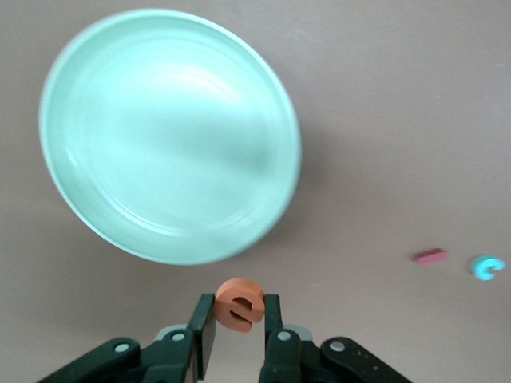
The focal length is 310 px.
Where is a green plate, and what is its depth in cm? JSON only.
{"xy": [169, 125], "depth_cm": 25.3}
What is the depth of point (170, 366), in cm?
9.3
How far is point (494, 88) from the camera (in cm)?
24.5
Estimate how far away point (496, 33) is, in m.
0.231
